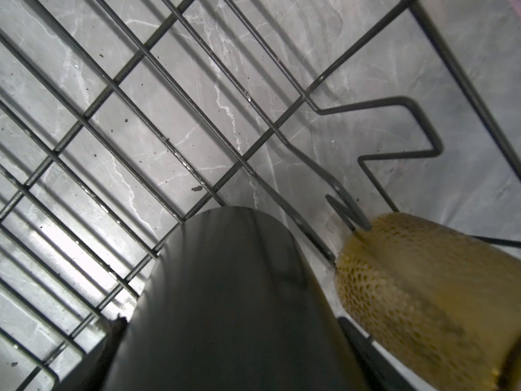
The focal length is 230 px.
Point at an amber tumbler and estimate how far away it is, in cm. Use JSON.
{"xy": [423, 284], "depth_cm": 10.1}
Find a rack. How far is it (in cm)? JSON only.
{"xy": [54, 152], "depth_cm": 14.9}
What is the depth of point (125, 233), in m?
0.162
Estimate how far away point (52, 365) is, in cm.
17.2
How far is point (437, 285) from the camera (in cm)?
9.7
